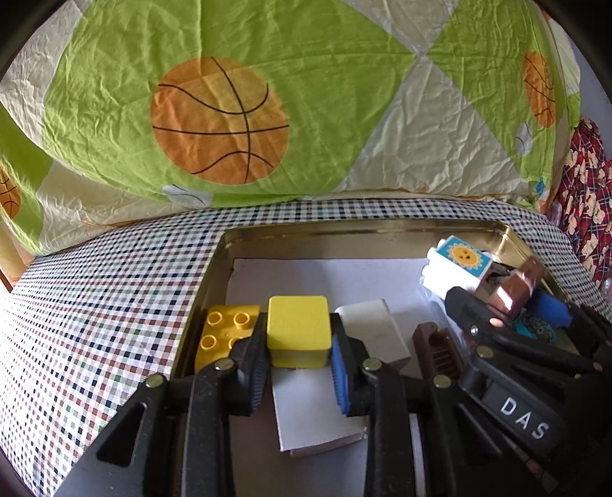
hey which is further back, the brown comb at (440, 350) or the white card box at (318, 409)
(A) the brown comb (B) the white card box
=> A
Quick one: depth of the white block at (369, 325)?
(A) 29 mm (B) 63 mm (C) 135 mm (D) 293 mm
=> C
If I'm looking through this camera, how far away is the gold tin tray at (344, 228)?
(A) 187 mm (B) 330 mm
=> A
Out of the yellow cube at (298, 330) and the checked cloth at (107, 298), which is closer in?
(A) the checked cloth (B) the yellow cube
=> B
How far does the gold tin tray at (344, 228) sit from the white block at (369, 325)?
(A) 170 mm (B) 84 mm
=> B
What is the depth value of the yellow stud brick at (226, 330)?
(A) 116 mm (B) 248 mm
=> A
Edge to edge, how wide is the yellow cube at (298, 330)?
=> 28 mm.
